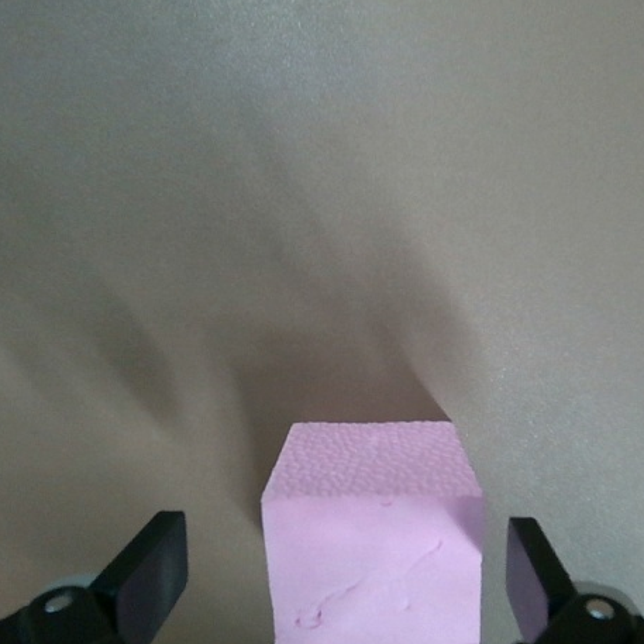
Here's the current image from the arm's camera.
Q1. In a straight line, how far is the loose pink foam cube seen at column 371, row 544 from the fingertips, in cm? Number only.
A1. 1.9

